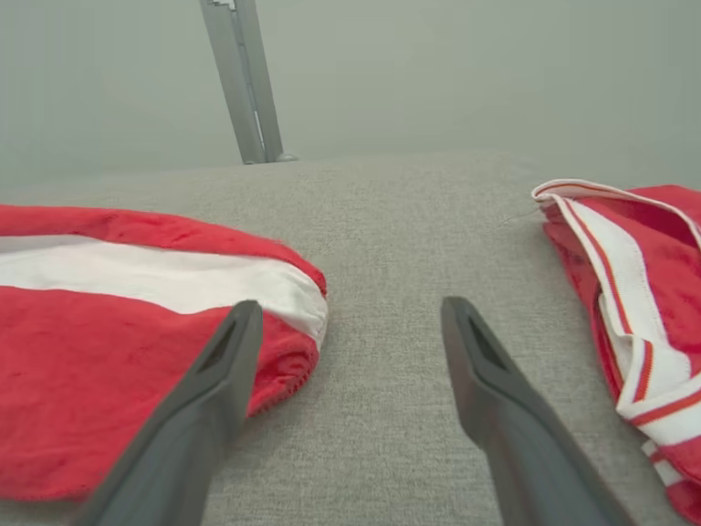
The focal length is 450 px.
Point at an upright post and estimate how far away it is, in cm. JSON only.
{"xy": [235, 60], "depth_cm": 65.9}
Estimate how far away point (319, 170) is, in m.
0.390
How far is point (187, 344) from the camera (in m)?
0.172
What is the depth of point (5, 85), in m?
0.699
